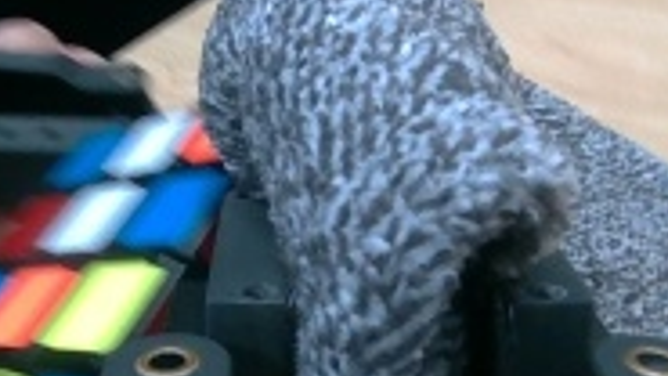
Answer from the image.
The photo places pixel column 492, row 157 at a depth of 0.071 m.
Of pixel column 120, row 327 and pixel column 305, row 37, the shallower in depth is pixel column 305, row 37.
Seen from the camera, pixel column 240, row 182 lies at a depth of 0.095 m.
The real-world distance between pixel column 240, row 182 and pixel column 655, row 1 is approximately 0.315 m.
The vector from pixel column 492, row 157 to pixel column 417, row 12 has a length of 0.022 m.
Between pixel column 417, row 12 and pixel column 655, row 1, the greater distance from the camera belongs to pixel column 655, row 1.
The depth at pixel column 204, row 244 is 0.135 m.
